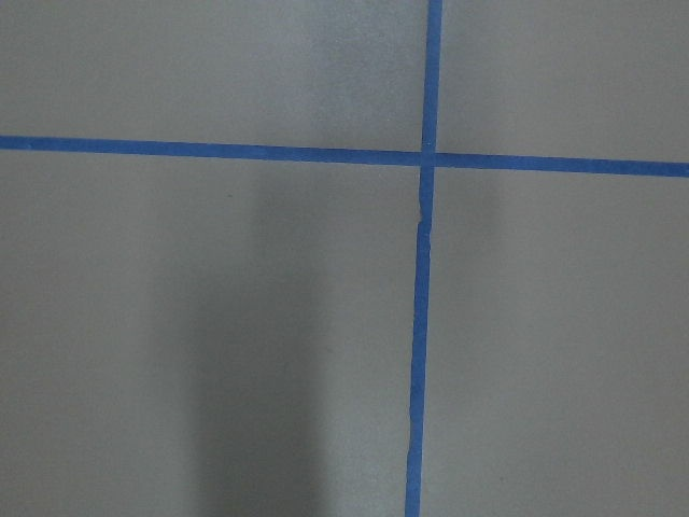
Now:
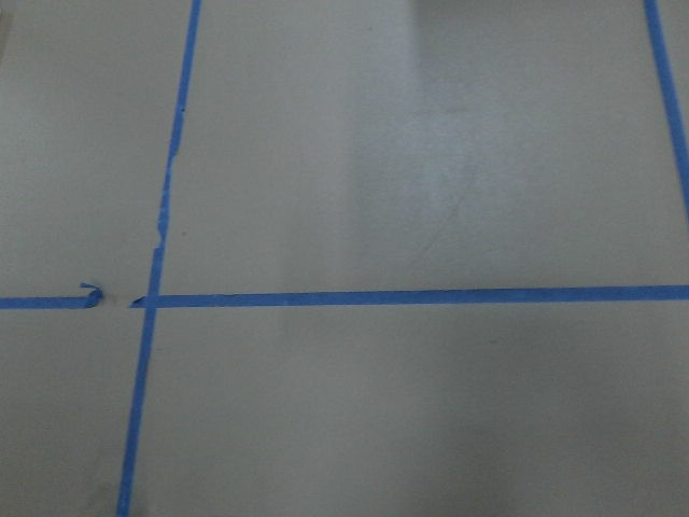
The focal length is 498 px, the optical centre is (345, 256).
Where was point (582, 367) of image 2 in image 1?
[310, 223]
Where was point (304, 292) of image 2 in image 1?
[51, 137]
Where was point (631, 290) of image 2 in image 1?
[364, 154]
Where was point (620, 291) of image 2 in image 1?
[355, 154]
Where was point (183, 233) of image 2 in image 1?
out of view
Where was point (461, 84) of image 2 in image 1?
out of view
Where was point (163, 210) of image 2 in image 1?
out of view
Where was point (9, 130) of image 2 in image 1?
out of view
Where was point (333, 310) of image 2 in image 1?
[80, 158]
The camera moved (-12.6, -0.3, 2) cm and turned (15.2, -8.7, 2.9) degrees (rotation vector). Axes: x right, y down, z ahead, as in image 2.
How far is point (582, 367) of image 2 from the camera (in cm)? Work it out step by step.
Match in image 1: (310, 223)
Lens distortion: small
Corrected for the turn = (310, 223) rotated by (-15.2, 8.7, -2.9) degrees = (388, 357)
Disparity in x = 388 - 582 = -194 px
Pixels from centre = 388 - 345 = 43 px
Depth = (focal length · move right - pixels from centre · move ahead) / disparity = (498 · (-12.6) - 43 · 2) / (-194) = (-6274.8 - 86) / (-194) = -6360.8 / (-194) = 32.8 cm
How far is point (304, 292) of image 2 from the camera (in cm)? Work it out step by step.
Match in image 1: (51, 137)
Lens distortion: small
Corrected for the turn = (51, 137) rotated by (-15.2, 8.7, -2.9) degrees = (149, 287)
Disparity in x = 149 - 304 = -155 px
Pixels from centre = 149 - 345 = -196 px
Depth = (focal length · move right - pixels from centre · move ahead) / disparity = (498 · (-12.6) - (-196) · 2) / (-155) = (-6274.8 - (-392)) / (-155) = -5882.8 / (-155) = 38.0 cm
